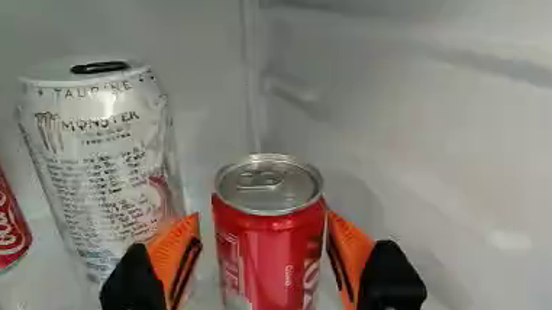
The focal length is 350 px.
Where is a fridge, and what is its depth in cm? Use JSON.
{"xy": [444, 3], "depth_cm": 17.0}
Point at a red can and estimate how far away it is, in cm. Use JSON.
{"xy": [270, 209], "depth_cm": 15.6}
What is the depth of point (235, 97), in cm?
36.1
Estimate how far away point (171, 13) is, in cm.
30.4
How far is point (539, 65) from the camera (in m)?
0.14
